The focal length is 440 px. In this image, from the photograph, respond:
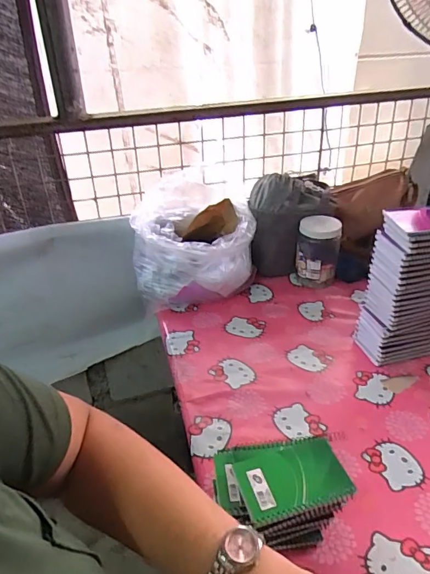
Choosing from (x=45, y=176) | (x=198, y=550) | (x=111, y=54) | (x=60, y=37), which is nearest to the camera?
(x=198, y=550)

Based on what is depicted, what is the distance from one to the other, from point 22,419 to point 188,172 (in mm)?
843

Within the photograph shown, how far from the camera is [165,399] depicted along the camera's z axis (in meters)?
1.35

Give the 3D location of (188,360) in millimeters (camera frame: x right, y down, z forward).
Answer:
(-53, 145, 868)

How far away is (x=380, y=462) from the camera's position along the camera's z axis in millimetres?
665

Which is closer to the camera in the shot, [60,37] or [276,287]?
[60,37]

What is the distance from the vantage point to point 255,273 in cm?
111.6

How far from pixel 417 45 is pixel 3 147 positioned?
2205 millimetres

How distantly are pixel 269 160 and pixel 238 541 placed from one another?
3.244 ft

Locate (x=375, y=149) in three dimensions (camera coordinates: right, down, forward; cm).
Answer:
(45.3, -38.7, 123.3)

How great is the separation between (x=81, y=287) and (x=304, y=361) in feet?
1.96

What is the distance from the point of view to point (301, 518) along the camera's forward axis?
0.54 m

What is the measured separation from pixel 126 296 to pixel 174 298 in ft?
0.61

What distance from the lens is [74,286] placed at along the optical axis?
1118mm

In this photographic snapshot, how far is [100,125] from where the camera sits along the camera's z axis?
95.6cm

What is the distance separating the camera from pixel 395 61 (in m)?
2.48

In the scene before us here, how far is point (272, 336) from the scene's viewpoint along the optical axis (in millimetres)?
931

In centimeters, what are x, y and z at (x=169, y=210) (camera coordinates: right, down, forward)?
(-11.3, -18.8, 108.3)

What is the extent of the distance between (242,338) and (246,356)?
0.05 metres

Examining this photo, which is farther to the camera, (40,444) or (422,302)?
(422,302)

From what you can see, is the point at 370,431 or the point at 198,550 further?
the point at 370,431

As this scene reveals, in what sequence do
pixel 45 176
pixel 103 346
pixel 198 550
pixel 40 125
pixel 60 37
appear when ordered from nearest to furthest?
pixel 198 550 → pixel 60 37 → pixel 40 125 → pixel 45 176 → pixel 103 346

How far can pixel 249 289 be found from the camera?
1076 millimetres
